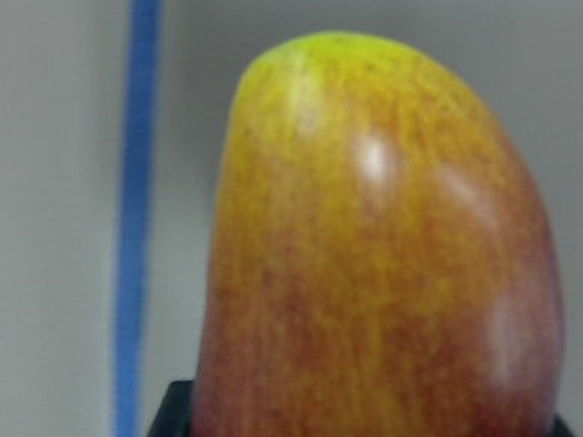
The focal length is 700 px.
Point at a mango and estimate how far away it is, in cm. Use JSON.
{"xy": [381, 309], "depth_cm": 11.6}
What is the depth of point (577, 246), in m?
0.245
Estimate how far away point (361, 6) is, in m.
0.230
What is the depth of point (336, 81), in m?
0.126
